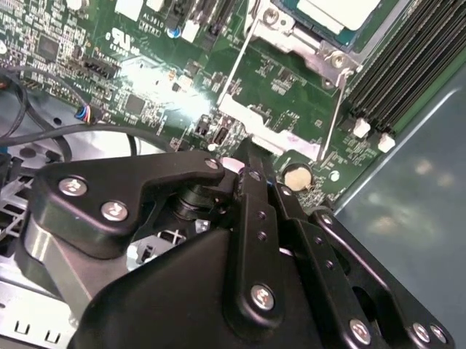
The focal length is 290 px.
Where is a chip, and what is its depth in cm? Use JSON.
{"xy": [135, 105], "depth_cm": 19.1}
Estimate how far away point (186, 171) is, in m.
0.10
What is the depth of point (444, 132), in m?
0.17
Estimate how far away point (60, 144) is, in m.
0.19
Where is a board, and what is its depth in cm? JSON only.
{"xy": [164, 91], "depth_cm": 18.6}
